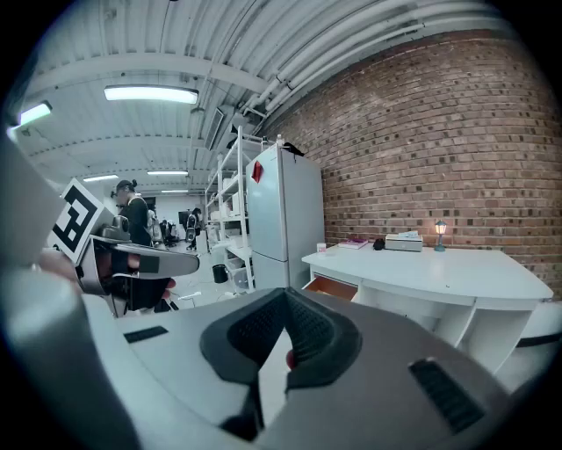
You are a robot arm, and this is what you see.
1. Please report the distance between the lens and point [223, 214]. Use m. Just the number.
1.91
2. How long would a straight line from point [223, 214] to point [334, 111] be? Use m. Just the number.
1.94
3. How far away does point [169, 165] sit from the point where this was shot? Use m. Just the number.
3.38
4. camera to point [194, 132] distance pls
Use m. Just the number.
2.25
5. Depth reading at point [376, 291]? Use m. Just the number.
0.50
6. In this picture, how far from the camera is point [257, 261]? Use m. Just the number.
1.20
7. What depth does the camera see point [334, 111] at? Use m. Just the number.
1.08
